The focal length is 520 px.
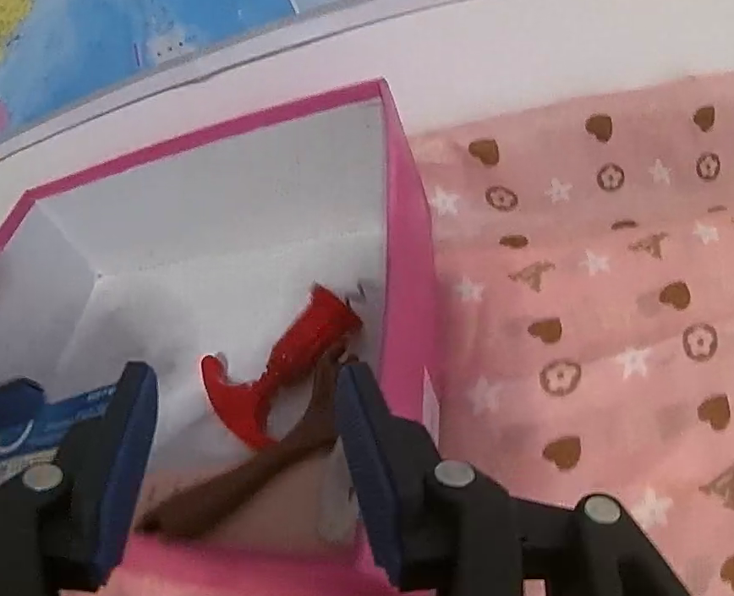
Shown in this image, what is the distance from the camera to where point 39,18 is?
0.887ft

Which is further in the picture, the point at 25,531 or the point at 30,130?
the point at 30,130

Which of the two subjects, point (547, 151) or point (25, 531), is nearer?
point (25, 531)

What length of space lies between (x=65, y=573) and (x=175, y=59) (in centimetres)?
32.2

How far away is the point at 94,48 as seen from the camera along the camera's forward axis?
292mm

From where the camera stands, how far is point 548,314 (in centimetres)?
27.6

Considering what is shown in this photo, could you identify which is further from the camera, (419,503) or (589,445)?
(589,445)

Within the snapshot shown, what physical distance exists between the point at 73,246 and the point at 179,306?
117mm

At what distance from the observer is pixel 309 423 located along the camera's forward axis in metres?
0.254

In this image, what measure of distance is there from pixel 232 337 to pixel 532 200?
21.3 cm

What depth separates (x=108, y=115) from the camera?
334 millimetres

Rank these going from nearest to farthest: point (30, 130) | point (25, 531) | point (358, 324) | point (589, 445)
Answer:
point (25, 531)
point (589, 445)
point (358, 324)
point (30, 130)

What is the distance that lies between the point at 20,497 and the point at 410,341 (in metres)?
0.148

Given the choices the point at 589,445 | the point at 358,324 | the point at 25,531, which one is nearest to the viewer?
the point at 25,531

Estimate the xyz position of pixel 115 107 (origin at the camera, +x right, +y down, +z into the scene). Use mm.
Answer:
(-179, -139, 328)

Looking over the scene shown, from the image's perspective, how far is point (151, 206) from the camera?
1.126 feet

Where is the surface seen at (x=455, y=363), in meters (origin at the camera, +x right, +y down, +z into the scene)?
(0.047, 0.035, 0.272)

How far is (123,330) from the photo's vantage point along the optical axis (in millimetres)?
359

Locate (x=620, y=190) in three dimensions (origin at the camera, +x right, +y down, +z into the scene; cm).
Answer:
(17.3, -6.5, 31.5)

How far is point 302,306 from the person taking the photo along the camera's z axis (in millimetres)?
325

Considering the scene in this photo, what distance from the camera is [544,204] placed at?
1.064 ft

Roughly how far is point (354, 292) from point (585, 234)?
0.151m

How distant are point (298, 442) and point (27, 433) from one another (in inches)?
7.33
